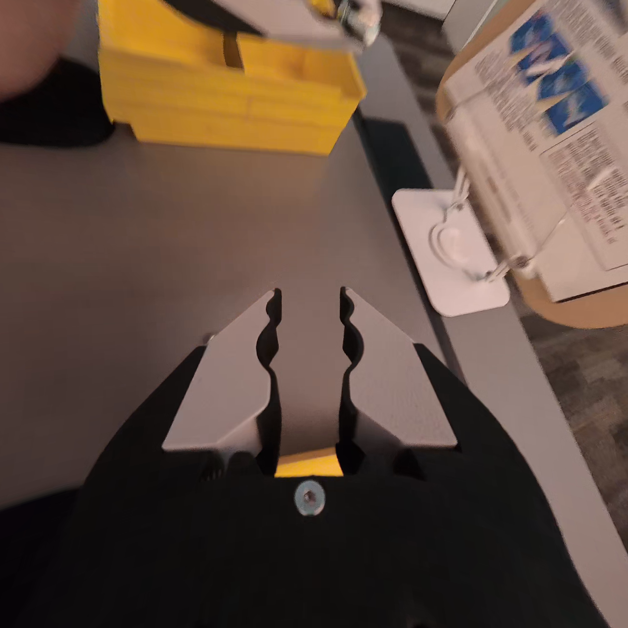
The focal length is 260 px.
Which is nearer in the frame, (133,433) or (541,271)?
(133,433)

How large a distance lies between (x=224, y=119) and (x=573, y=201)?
14.98 inches

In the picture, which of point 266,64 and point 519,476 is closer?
point 519,476

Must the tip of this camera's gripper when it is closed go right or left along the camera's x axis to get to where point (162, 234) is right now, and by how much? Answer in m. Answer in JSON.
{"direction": "left", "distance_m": 0.171}

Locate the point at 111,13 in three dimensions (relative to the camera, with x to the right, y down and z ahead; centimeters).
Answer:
(-25.6, -37.9, 33.3)

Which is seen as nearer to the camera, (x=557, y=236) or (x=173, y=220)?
(x=557, y=236)

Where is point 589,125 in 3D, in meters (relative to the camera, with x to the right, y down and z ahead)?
(0.241, -0.165, 0.231)

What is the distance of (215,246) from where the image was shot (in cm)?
31.6

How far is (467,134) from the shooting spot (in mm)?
294

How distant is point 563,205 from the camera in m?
0.24

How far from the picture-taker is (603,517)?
35.9cm

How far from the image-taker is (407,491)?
0.167 ft

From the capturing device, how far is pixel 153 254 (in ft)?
0.95

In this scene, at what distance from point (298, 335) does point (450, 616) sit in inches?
10.91

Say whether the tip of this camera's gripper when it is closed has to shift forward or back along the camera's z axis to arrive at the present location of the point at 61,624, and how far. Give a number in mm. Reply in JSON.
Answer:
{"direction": "back", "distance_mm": 116}

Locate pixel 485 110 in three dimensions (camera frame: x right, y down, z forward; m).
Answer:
(0.186, -0.220, 0.286)

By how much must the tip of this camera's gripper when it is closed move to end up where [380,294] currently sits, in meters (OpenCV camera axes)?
(0.094, -0.014, 0.214)

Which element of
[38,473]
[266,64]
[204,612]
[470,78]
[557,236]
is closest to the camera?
[204,612]

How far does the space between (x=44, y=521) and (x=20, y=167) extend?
1.104 ft

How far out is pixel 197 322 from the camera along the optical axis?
28.2 centimetres

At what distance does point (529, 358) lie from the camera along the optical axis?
1.356 ft

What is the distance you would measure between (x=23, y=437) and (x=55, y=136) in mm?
307

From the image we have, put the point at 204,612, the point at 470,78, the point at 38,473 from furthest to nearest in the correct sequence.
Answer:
the point at 470,78 → the point at 38,473 → the point at 204,612

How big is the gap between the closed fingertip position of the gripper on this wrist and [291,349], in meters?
0.16

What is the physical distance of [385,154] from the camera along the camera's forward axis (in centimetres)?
46.8

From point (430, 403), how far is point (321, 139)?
42.3 cm

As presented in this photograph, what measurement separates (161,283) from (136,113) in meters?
0.20
